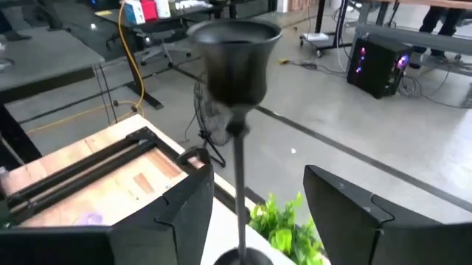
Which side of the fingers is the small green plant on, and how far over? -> About 2.8 cm right, I think.
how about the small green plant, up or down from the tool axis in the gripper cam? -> It has to go down to point at the small green plant.
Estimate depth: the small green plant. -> Looks like 28.4 cm.
